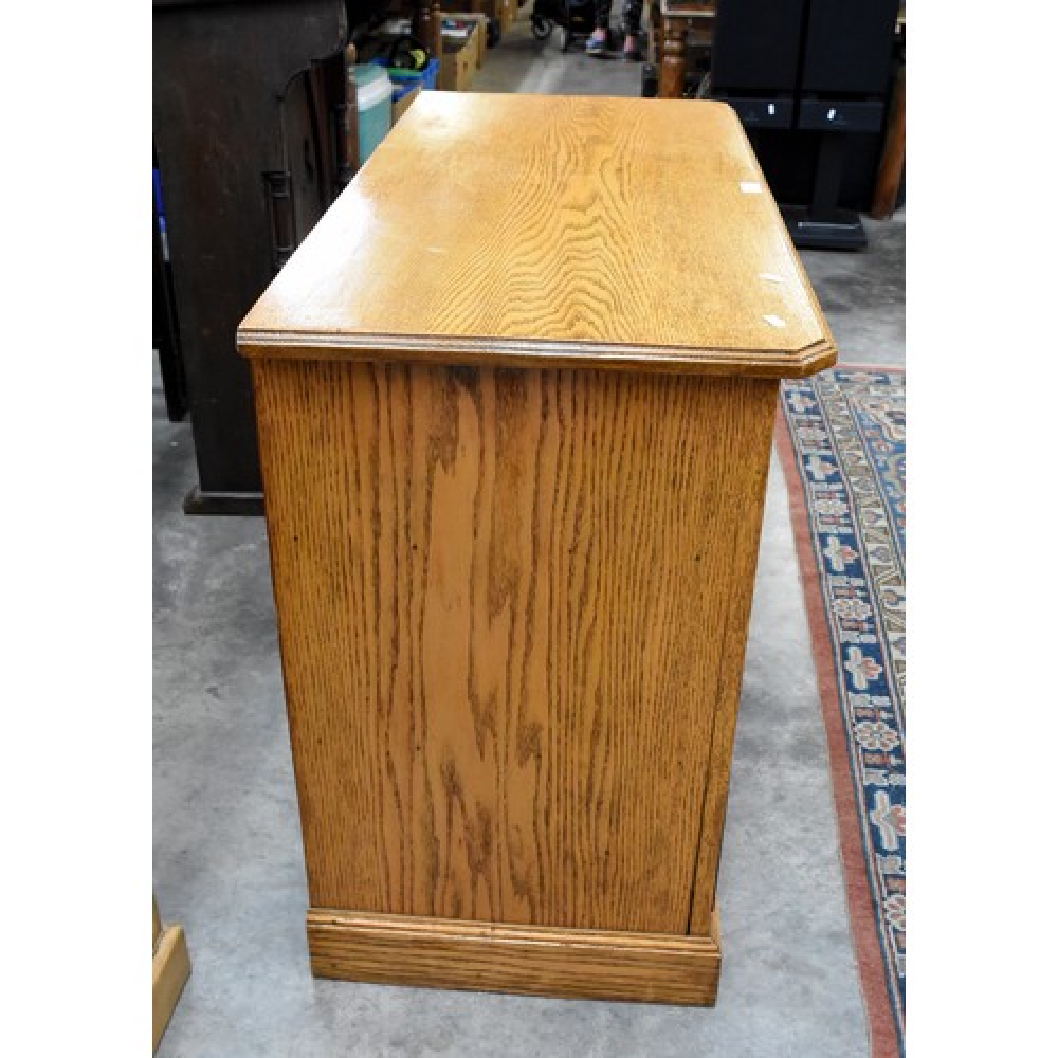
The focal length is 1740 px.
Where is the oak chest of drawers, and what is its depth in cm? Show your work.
Location: (525, 538)
Edges: (494, 982), (557, 100)
Size in pixels = √((557 - 494)² + (982 - 100)²) = 884 px
Real size ≈ 92.0 cm
Distance = focal length · real size / size in pixels = 1740 · 92.0 / 884 = 181.1 cm
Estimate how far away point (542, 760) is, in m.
1.876
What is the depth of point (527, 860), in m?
1.938
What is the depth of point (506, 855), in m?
1.937
